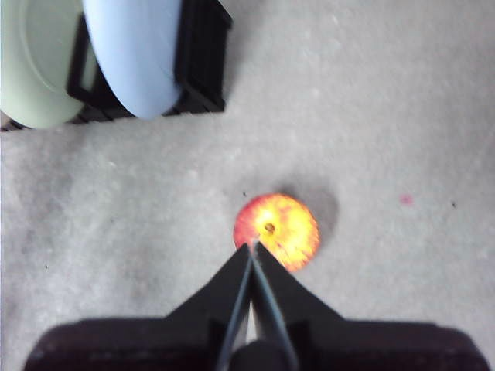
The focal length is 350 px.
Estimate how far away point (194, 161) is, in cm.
41.4
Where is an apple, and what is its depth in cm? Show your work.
Pixel: (274, 219)
Edges: (240, 211), (317, 246)
Apparent size = √((317 - 240)² + (246 - 211)²) = 85 px
Real size ≈ 7.4 cm
Distance from the camera = focal length · real size / apparent size = 350 · 7.4 / 85 = 30.5 cm
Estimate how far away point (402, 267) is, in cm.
31.2
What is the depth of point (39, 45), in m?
0.360
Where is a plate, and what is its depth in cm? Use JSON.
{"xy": [133, 34], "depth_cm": 27.8}
